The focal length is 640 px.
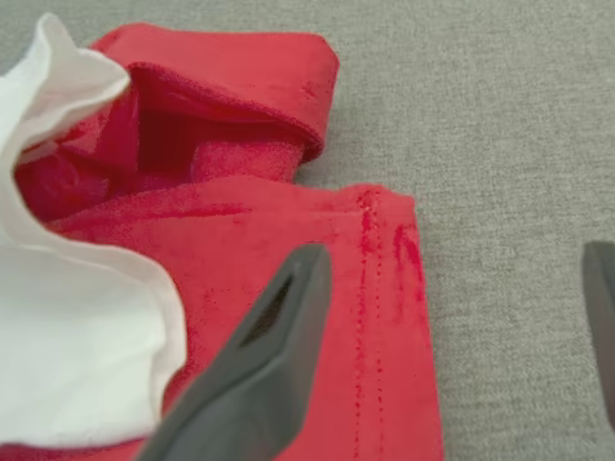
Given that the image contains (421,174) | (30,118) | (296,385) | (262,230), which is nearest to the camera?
(296,385)

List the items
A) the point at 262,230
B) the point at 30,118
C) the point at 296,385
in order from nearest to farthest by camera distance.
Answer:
the point at 296,385, the point at 30,118, the point at 262,230

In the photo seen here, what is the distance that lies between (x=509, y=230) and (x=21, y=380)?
126 millimetres

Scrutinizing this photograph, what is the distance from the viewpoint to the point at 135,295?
152 millimetres

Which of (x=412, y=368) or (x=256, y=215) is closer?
(x=412, y=368)

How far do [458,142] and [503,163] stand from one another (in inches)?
0.69

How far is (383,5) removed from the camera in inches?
10.73

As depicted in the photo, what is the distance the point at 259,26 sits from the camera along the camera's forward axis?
276 millimetres

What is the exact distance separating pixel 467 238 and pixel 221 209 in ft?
0.225

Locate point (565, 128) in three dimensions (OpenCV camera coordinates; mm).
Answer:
(86, -34, 201)

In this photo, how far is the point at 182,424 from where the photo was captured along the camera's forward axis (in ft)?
0.250

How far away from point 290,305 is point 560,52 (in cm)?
18.4

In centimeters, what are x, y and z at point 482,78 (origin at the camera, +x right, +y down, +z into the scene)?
(6.4, -5.6, 22.6)

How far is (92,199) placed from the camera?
17.7cm

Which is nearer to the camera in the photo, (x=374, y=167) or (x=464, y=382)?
(x=464, y=382)

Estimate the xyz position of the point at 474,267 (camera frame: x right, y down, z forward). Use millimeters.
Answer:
(47, 11, 174)

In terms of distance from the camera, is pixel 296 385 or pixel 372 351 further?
pixel 372 351

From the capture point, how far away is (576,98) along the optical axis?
0.685ft

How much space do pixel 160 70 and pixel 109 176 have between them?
3.1 centimetres

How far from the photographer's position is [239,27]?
0.278 meters

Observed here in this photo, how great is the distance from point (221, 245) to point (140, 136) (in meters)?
0.041

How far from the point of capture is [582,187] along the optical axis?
184 millimetres

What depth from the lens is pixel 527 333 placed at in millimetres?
158
